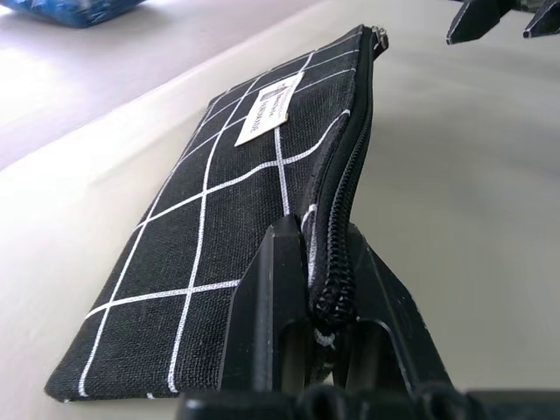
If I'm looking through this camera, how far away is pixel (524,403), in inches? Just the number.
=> 1.7
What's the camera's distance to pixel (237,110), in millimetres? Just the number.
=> 198
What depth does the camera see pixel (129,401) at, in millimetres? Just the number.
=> 126
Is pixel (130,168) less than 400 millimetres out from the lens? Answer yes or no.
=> yes
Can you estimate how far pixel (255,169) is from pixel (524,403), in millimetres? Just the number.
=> 112
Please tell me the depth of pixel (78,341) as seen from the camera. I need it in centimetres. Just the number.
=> 14.0
